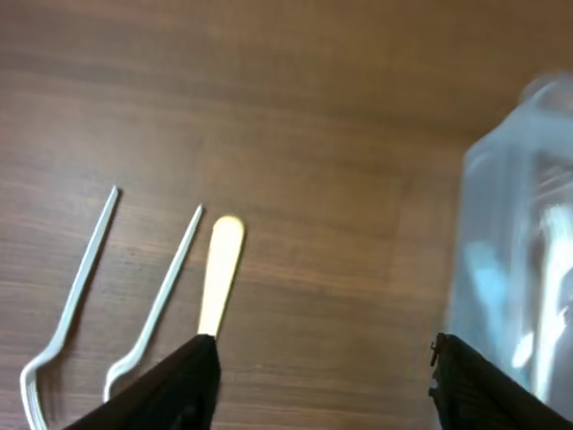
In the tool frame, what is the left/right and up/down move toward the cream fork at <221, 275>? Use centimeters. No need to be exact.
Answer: left 8 cm, then down 9 cm
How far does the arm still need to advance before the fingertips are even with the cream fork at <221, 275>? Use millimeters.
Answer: 167 mm
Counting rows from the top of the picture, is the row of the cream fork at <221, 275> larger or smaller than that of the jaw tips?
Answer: smaller
